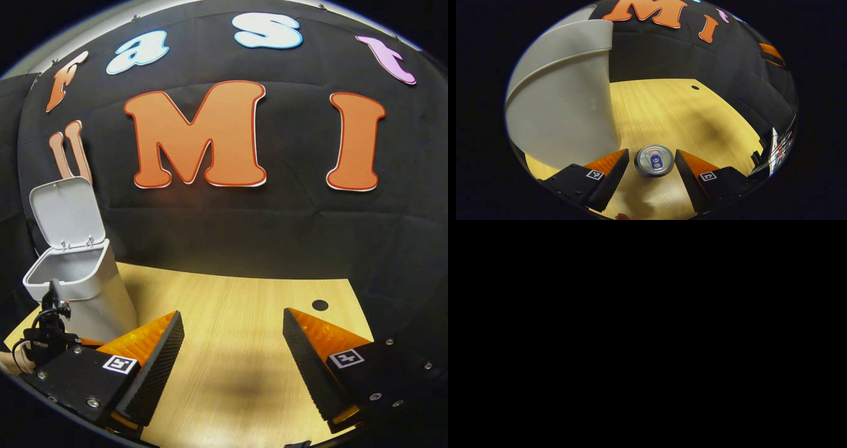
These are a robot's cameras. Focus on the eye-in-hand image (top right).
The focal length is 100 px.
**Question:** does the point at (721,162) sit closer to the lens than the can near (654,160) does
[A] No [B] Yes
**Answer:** [A]

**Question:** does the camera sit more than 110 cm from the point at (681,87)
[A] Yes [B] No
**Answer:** [B]

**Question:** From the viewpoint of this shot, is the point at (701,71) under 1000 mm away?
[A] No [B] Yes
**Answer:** [B]

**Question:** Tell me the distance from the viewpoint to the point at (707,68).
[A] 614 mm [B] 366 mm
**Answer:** [A]

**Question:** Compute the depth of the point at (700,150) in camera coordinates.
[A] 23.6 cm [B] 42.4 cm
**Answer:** [A]

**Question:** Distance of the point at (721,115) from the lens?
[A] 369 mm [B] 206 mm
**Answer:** [A]

